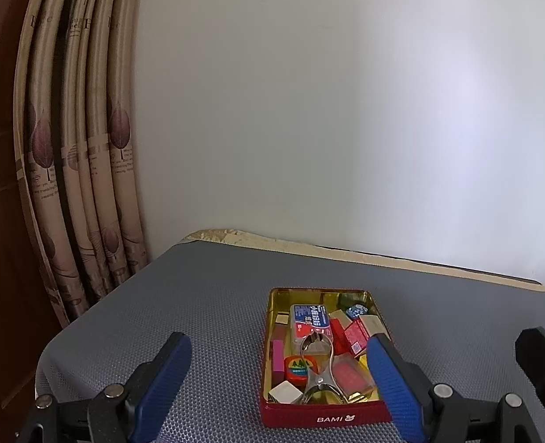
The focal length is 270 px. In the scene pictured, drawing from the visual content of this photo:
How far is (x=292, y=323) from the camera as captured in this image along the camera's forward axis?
1.258 ft

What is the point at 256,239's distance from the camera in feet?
2.507

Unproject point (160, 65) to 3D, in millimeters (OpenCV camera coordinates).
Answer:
(-354, -513, 712)

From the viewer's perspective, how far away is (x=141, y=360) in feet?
1.084

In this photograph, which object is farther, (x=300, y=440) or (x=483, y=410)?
(x=300, y=440)

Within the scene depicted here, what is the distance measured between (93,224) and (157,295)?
0.425 m

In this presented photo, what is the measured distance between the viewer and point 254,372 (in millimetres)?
327

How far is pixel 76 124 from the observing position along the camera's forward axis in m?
0.604

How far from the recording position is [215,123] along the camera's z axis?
2.397 feet

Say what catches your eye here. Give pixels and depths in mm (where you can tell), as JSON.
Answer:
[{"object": "white cube", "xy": [285, 393], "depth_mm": 258}, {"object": "red BAMI tin", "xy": [326, 417], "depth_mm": 233}, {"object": "grey mesh-covered table", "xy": [204, 308]}]

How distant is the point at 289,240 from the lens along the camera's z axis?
788 millimetres

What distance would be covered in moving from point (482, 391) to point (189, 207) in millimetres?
882

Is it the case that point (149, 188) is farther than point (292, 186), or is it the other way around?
point (149, 188)

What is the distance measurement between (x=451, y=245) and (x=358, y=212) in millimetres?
297

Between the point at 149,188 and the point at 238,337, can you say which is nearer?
the point at 238,337

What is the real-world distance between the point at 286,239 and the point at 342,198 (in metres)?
0.204

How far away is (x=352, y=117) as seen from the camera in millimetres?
632

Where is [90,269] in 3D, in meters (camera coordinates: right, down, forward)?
(-0.576, 0.131, 0.705)
